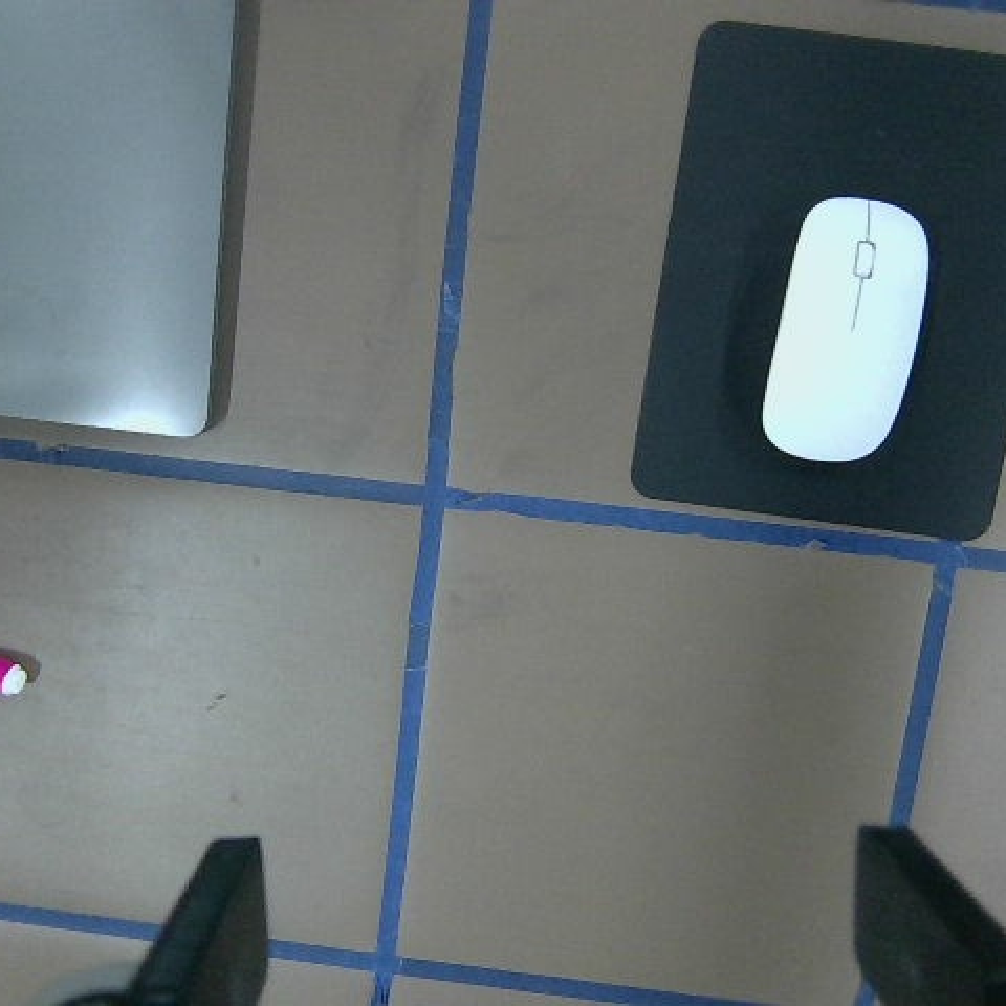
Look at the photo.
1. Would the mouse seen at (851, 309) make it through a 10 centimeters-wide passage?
yes
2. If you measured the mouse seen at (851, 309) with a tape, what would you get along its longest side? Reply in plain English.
Lengthwise, the mouse seen at (851, 309) comes in at around 11.2 centimeters.
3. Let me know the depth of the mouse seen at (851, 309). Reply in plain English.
Measured from the camera, the mouse seen at (851, 309) is 41.5 centimeters away.
